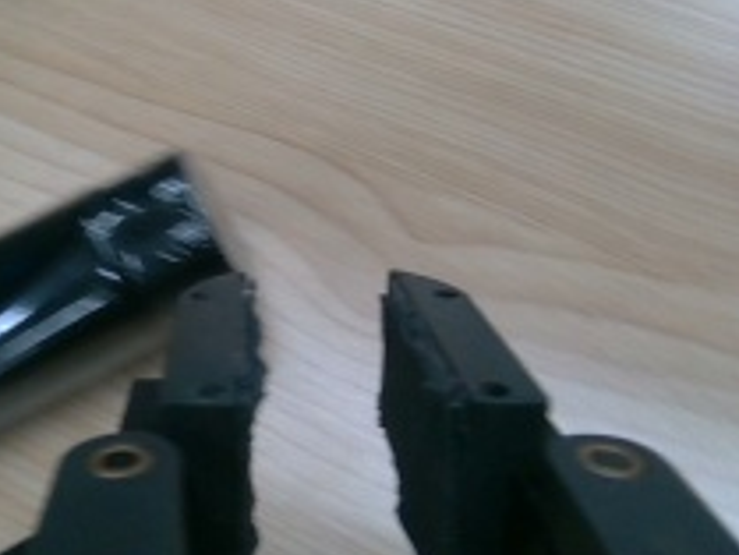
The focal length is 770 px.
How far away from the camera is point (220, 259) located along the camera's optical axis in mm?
167

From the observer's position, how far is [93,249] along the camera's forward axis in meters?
0.167

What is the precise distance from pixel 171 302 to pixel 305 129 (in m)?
0.072

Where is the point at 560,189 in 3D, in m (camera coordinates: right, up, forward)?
(0.047, 0.022, 0.203)

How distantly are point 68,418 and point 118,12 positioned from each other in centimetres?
13.7

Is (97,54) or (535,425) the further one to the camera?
(97,54)

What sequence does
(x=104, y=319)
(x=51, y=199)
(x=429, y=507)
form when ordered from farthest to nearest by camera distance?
(x=51, y=199)
(x=104, y=319)
(x=429, y=507)

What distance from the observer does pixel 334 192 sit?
0.675 feet

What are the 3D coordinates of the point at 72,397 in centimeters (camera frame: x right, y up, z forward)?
(-7.4, -3.0, 18.2)

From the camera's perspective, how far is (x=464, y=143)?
0.211m

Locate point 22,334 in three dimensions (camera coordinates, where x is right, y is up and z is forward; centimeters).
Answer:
(-7.8, -1.3, 16.4)

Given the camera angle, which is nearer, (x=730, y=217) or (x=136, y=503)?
(x=136, y=503)

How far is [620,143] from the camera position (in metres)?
0.209

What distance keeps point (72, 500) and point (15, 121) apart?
0.194m

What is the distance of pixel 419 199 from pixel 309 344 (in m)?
0.048

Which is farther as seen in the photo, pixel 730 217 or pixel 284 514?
pixel 730 217

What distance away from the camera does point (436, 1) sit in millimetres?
235

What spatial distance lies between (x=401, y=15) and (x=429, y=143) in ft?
0.155

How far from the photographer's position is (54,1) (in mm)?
246

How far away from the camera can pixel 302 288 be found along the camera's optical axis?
7.61 inches

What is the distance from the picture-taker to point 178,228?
16.6 cm

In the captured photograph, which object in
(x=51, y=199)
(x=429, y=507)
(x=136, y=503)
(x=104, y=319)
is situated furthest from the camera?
(x=51, y=199)

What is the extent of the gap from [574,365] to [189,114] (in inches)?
4.93
